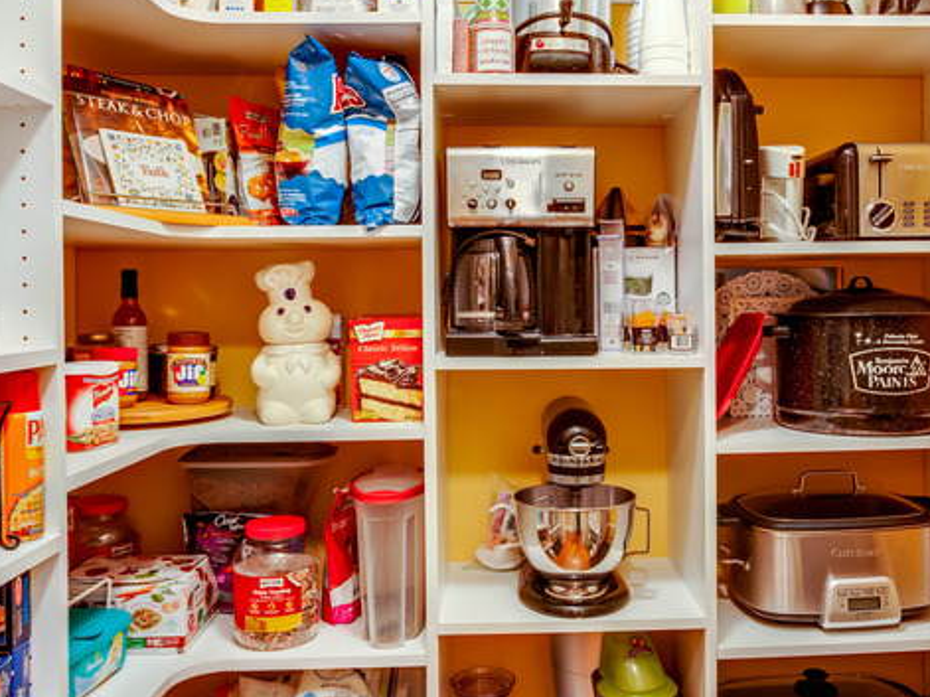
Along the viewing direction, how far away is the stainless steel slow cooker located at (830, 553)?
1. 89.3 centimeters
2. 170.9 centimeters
2. 170.9 centimeters
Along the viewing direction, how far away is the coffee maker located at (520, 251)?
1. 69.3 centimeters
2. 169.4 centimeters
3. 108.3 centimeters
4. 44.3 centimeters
2. 169.4 centimeters
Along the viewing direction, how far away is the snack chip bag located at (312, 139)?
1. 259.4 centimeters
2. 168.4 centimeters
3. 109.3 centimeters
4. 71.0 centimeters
2. 168.4 centimeters
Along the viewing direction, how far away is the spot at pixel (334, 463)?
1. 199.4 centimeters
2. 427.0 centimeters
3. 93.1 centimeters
1. 199.4 centimeters
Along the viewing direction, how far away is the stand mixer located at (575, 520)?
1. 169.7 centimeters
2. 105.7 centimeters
1. 169.7 centimeters
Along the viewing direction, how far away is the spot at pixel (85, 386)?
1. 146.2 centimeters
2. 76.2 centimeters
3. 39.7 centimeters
1. 146.2 centimeters
